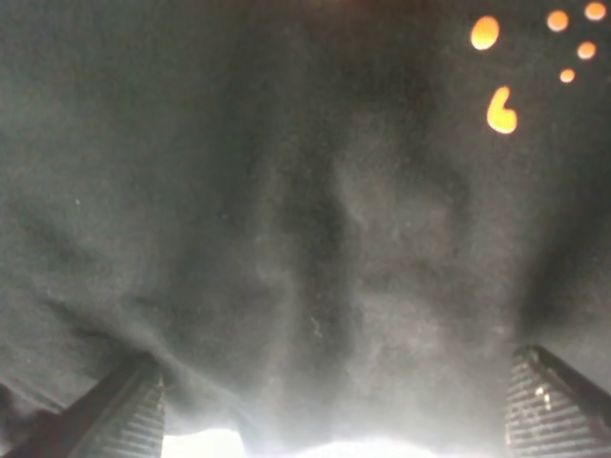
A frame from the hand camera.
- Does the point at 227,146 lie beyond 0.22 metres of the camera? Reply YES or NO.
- NO.
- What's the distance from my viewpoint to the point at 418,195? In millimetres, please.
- About 112 millimetres from the camera.
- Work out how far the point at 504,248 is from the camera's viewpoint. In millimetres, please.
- The depth is 116 millimetres.
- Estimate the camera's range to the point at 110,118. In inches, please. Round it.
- About 5 inches.
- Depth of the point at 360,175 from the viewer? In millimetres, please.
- I'd say 112 millimetres.
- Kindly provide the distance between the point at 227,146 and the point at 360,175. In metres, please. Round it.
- About 0.03 metres, straight-line.
